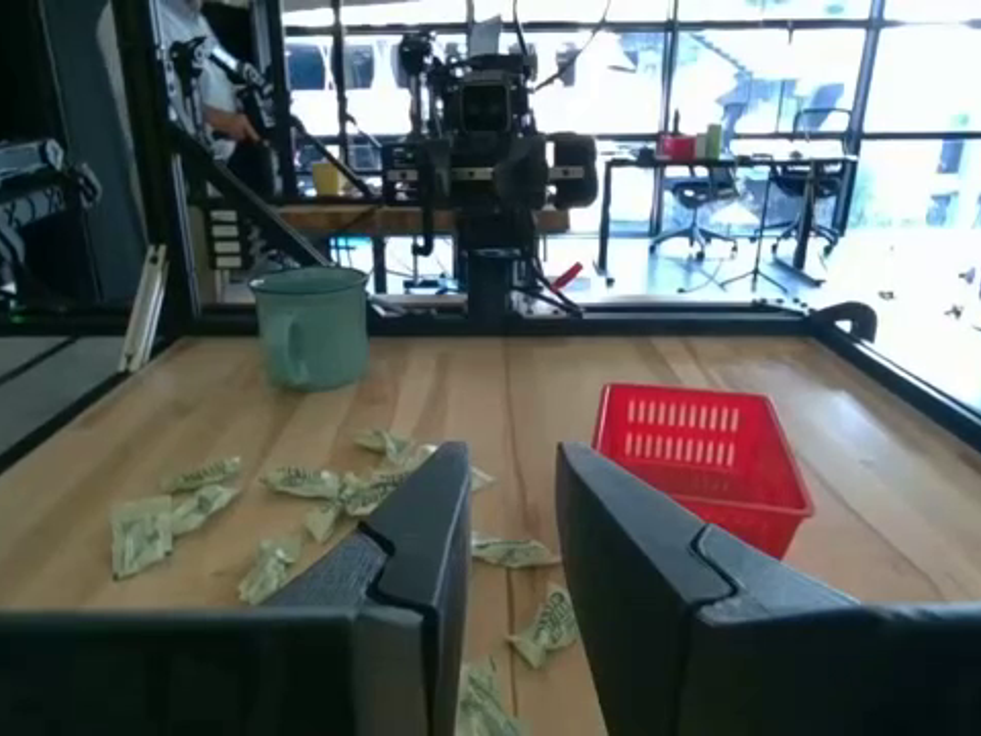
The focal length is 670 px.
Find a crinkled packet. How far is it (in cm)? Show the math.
Pixel: (144, 518)
Endpoints: (113, 539), (173, 536)
Span in pixels = √((173 − 113)² + (539 − 536)²) = 60 px
Real span ≈ 3.5 cm
Distance = focal length × real span ÷ span in pixels = 670 × 3.5 ÷ 60 = 39.1 cm
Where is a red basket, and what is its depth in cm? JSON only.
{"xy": [697, 440], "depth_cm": 47.0}
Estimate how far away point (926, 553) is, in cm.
38.3
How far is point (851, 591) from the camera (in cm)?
35.4
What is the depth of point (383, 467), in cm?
48.3
